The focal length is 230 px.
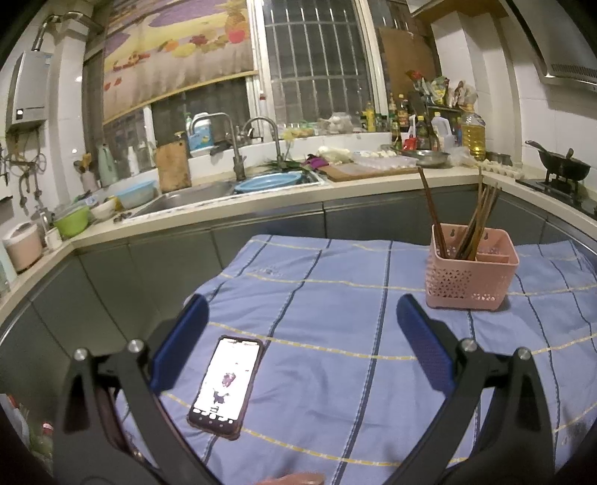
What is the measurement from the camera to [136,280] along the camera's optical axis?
0.764m

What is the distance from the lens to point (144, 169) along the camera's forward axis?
3.624 ft

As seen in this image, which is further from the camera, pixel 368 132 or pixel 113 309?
pixel 368 132

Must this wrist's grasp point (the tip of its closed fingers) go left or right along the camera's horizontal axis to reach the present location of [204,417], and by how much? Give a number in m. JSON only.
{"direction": "left", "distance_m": 0.128}

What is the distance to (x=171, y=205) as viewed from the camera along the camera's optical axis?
87.7cm

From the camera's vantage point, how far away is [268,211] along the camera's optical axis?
728mm

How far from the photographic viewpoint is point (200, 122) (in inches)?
40.34

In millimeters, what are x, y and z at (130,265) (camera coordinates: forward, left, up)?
(736, 693, -120)

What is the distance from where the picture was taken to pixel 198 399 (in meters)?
0.235

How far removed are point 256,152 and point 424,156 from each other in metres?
0.828

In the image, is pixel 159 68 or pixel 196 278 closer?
pixel 196 278

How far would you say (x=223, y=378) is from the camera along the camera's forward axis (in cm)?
26.7

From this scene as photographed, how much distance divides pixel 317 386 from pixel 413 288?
0.844ft

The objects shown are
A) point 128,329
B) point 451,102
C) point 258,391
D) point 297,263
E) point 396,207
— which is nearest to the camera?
point 258,391

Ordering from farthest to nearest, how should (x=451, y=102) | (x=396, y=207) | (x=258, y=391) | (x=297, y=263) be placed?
(x=451, y=102)
(x=396, y=207)
(x=297, y=263)
(x=258, y=391)

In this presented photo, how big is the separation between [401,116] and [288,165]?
77.5 cm

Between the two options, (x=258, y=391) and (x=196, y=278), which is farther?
(x=196, y=278)

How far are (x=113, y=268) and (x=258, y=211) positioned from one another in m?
0.701

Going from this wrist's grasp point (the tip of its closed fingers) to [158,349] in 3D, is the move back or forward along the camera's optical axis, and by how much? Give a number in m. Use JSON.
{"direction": "back", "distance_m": 0.064}

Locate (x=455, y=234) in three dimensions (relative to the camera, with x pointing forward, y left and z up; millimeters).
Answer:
(357, -282, 3)

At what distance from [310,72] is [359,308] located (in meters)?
1.427

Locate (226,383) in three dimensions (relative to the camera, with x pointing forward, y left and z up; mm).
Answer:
(261, 106, -206)

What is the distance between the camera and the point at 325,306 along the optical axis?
38.7cm

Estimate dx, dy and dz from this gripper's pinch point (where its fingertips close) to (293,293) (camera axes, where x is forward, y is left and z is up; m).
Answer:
(0.296, 0.017, -0.074)

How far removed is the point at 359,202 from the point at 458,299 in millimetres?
490

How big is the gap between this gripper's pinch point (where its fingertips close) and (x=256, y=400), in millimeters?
221

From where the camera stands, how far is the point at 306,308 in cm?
38.6
